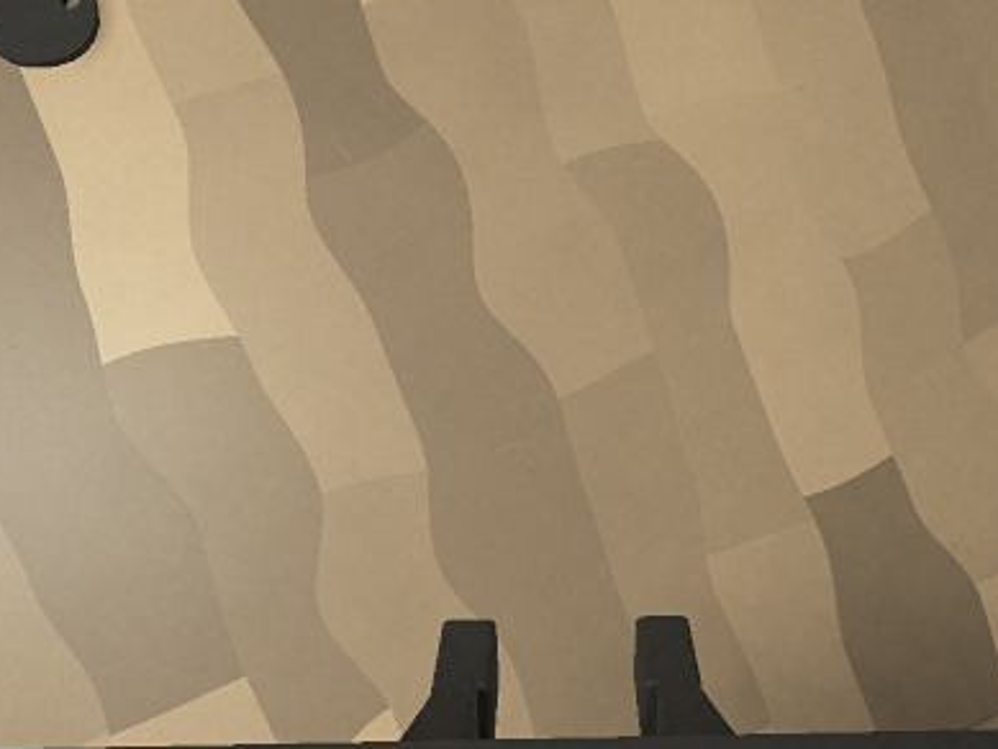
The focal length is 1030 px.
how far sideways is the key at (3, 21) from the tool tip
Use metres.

left: 0.135 metres

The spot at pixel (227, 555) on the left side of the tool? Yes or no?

yes

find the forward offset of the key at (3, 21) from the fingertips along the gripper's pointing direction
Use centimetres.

16.1 centimetres

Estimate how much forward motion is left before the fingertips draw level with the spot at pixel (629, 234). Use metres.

0.163 metres

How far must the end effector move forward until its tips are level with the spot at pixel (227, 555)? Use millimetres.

113 millimetres

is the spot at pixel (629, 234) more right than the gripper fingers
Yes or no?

yes

